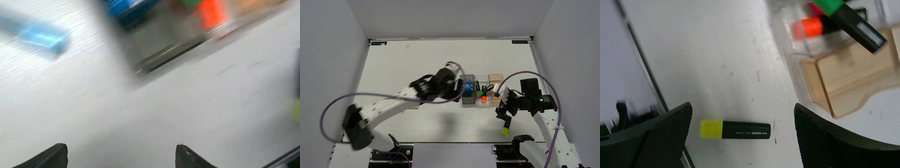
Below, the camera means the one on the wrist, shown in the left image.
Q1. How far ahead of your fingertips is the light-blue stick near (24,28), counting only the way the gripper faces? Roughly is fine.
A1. 16 centimeters

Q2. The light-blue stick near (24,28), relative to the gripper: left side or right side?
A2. left

